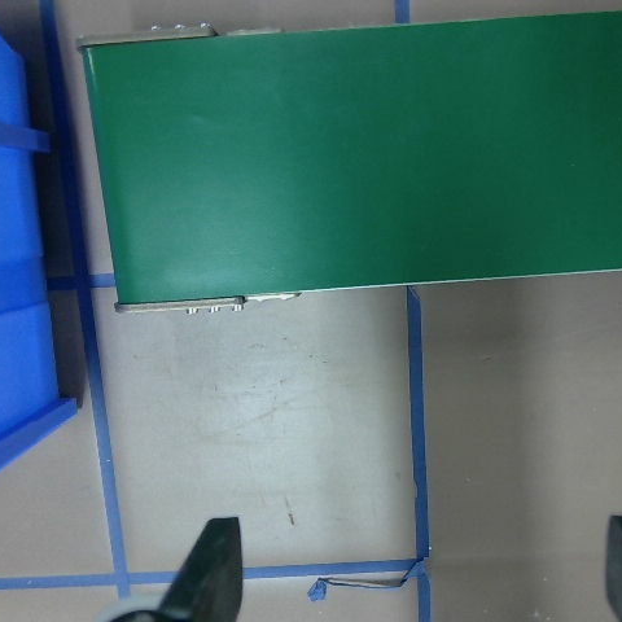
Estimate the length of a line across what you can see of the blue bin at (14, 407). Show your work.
Actual size ≈ 25.4 cm
Opposite edges: (20, 58), (20, 454)
Size in the image = 454 - 58 = 396 px
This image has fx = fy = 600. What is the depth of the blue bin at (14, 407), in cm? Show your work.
Distance = focal length · actual size / size in the image = 600 · 25.4 / 396 = 38.5 cm
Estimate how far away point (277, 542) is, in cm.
46.9
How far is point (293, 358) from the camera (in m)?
0.444
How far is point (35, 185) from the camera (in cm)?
40.8
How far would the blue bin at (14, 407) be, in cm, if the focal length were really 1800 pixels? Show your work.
Distance = focal length · actual size / size in the image = 1800 · 25.4 / 396 = 115.5 cm
